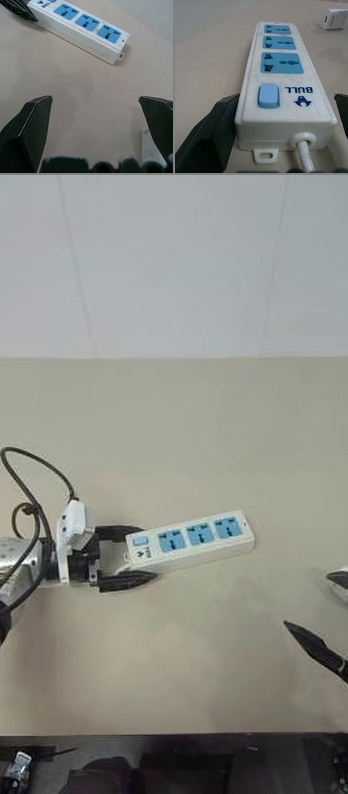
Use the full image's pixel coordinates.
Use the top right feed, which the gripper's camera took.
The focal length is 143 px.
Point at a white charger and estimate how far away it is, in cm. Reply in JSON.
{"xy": [335, 19], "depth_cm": 27.9}
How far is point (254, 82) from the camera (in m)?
0.100
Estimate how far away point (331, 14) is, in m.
0.270
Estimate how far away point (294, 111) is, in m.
0.082
